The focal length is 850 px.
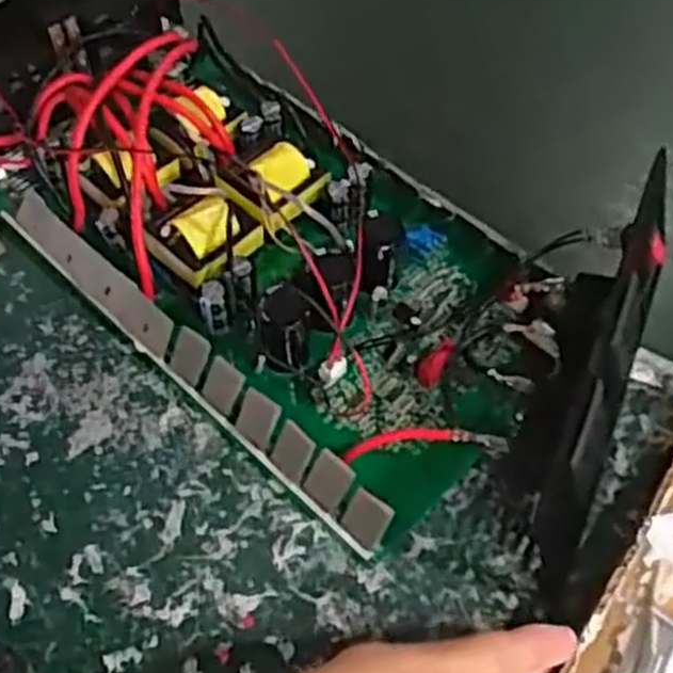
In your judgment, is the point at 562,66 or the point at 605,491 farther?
the point at 562,66

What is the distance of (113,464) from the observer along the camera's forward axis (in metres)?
0.397

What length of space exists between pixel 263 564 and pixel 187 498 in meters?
0.047

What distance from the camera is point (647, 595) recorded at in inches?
14.30

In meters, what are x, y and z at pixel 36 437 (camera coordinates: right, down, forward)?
(-0.145, 0.049, 0.404)

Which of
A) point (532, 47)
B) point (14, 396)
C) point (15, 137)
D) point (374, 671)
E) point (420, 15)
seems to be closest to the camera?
point (374, 671)

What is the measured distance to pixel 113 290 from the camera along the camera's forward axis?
1.397 feet

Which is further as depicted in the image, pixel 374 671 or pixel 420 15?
pixel 420 15

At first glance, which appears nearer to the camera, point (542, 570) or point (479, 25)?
point (542, 570)

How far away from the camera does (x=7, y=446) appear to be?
1.316ft

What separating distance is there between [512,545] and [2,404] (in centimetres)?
24.9

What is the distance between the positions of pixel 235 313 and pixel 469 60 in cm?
45.8

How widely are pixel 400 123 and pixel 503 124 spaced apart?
109 mm

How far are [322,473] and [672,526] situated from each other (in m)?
0.149

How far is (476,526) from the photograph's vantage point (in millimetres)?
383

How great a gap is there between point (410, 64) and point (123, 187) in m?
0.401

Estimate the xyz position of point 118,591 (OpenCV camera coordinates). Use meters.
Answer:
(-0.094, 0.109, 0.366)

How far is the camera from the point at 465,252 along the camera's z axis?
0.458 m

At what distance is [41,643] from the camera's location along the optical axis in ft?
1.166

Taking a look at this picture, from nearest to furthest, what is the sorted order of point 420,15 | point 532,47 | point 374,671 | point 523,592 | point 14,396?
1. point 374,671
2. point 523,592
3. point 14,396
4. point 420,15
5. point 532,47

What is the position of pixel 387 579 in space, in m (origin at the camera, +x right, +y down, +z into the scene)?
(0.021, 0.102, 0.370)

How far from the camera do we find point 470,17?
28.71 inches

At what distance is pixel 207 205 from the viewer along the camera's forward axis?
16.73 inches
